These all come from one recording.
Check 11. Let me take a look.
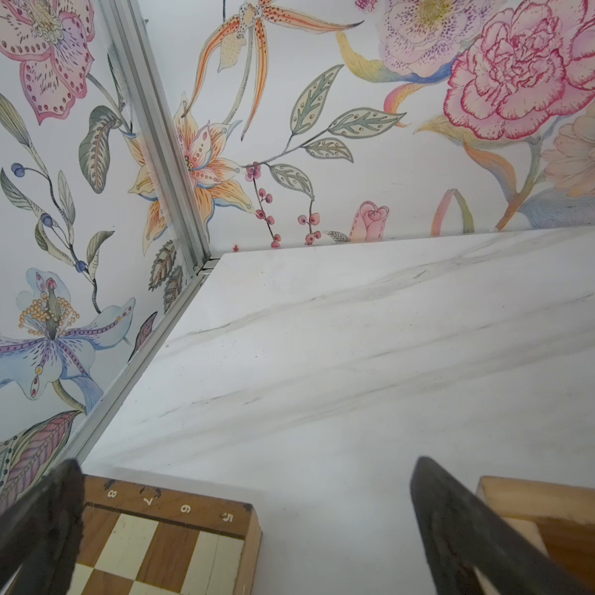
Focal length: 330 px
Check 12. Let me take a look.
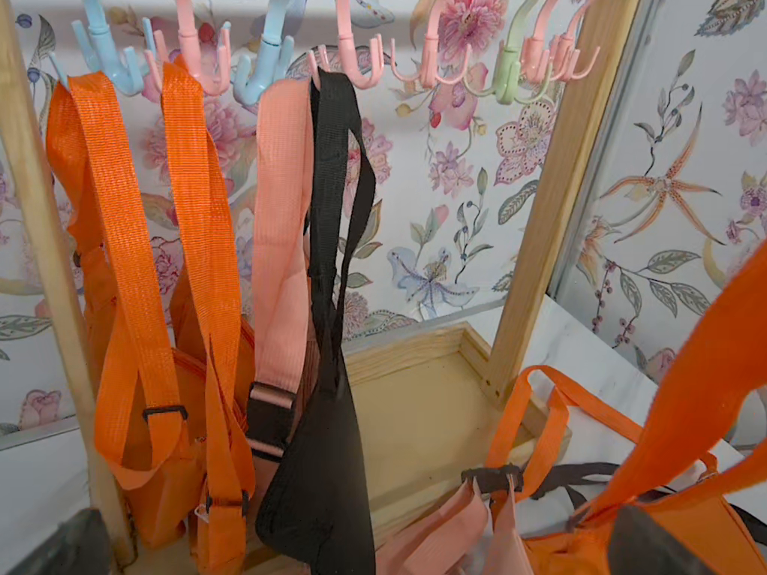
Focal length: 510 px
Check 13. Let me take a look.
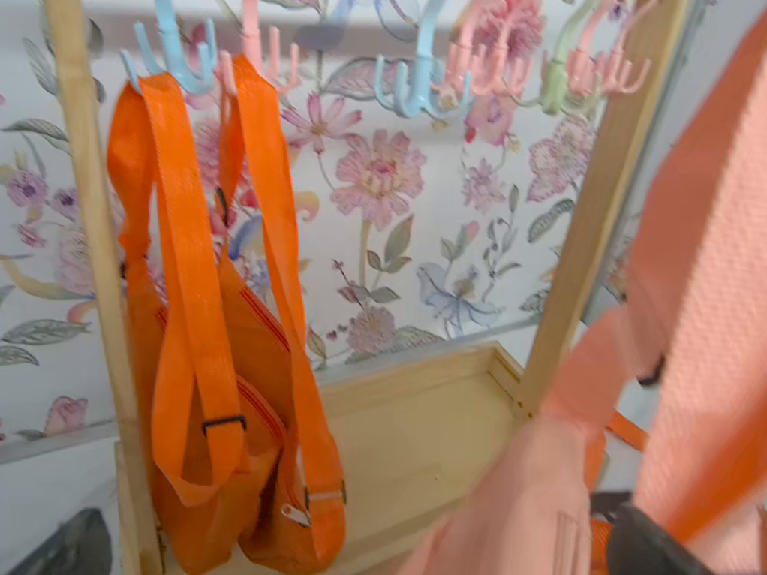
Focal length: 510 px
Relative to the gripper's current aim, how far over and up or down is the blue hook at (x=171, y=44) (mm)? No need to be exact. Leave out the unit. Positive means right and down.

[-116, -54]

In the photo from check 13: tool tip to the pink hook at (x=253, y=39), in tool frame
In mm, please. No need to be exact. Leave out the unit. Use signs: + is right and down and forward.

[-69, -56, 283]

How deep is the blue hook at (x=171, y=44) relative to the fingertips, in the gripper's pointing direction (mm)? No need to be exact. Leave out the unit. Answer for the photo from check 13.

266

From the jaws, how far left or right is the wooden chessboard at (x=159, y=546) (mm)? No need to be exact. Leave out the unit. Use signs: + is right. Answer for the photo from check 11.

-46

